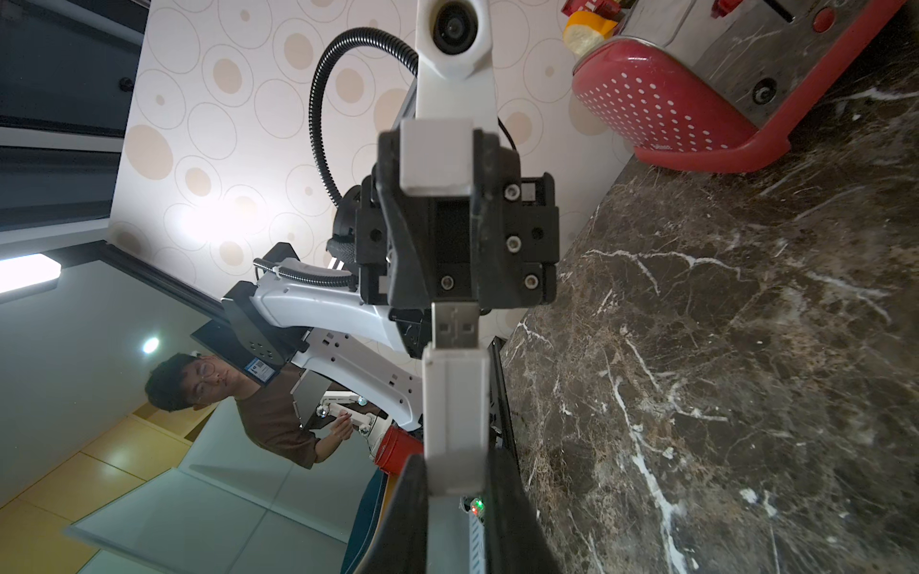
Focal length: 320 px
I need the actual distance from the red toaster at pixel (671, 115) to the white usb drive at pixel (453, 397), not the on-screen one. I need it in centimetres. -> My estimate is 38.2 cm.
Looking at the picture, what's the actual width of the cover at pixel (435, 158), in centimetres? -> My estimate is 1.8 cm.
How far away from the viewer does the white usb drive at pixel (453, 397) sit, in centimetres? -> 8.8 cm from the camera.
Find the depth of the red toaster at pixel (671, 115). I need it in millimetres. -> 332 mm, roughly.
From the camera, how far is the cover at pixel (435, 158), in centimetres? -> Close to 7.8 cm.
